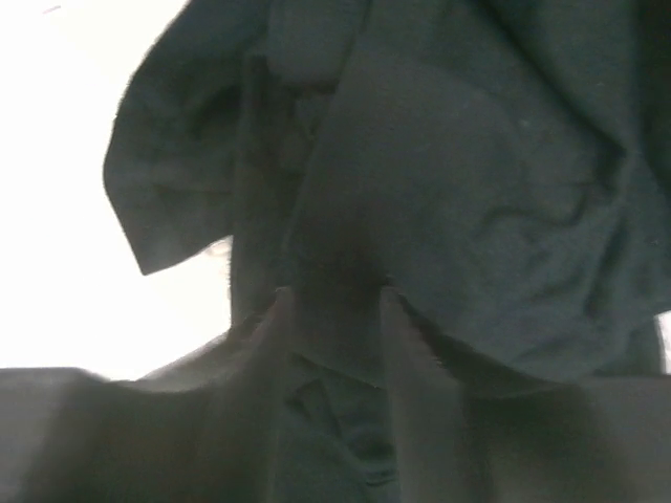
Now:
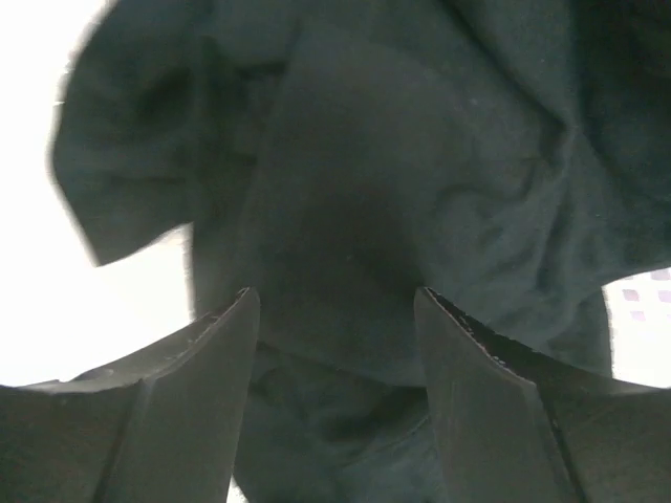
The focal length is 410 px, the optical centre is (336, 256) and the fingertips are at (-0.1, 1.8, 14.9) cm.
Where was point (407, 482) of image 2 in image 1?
out of view
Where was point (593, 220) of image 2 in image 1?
[650, 248]
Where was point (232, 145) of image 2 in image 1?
[279, 161]
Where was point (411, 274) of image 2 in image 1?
[452, 295]
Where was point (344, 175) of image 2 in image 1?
[388, 194]
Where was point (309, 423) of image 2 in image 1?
[344, 440]
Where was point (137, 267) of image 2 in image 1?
[181, 277]
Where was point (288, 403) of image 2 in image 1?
[323, 418]
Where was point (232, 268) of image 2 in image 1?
[275, 277]
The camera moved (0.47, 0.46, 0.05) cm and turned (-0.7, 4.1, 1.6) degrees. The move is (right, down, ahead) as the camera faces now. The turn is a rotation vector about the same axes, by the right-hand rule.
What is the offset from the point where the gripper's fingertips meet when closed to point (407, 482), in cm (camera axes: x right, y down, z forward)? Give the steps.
Match in image 1: out of view, so can't triangulate
Depth ≈ 17.8 cm
Right of the camera = (x - centre x) × depth / focal length = (407 - 336) × 17.8 / 410 = 3.1 cm
Down from the camera = (y - centre y) × depth / focal length = (482 - 256) × 17.8 / 410 = 9.8 cm
From the fingertips = (right, down, depth) - fingertips = (3.1, 9.8, 17.8) - (-0.1, 1.8, 14.9) = (3.2, 8.0, 2.9) cm
If I closed now, would that point be between the fingertips? no
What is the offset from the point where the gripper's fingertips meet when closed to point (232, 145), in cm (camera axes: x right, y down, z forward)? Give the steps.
Match in image 1: (279, 161)
Lens distortion: small
Corrected for the turn = (279, 161) rotated by (0.7, -4.1, -1.6) degrees = (246, 157)
Parallax in x = 246 - 232 = 14 px
Pixels from centre = 246 - 336 = -90 px
Depth = (focal length × move right - pixels from centre × move ahead) / parallax = (410 × 0.47 - (-90) × 0.05) / 14 = (192.7 - (-4.5)) / 14 = 197.2 / 14 = 14.1 cm
Right of the camera = (x - centre x) × depth / focal length = (232 - 336) × 14.1 / 410 = -3.6 cm
Down from the camera = (y - centre y) × depth / focal length = (145 - 256) × 14.1 / 410 = -3.8 cm
From the fingertips = (right, down, depth) - fingertips = (-3.6, -3.8, 14.1) - (-0.1, 1.8, 14.9) = (-3.5, -5.6, -0.8) cm
If I closed now, would that point be between the fingertips? no
